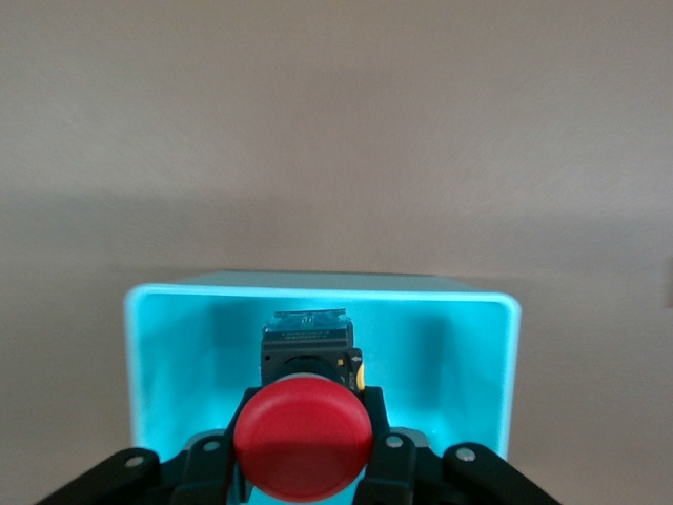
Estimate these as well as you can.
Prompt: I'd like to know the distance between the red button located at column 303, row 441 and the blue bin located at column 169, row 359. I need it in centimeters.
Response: 9.4cm.

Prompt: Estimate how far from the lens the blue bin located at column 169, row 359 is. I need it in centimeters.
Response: 17.5cm.

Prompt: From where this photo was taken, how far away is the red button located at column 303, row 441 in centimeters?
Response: 10.6cm.

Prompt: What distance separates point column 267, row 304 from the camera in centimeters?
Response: 21.8cm.

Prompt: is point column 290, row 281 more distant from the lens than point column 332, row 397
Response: Yes.

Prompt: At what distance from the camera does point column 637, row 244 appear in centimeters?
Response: 21.6cm.

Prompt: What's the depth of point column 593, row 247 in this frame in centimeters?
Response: 21.6cm.

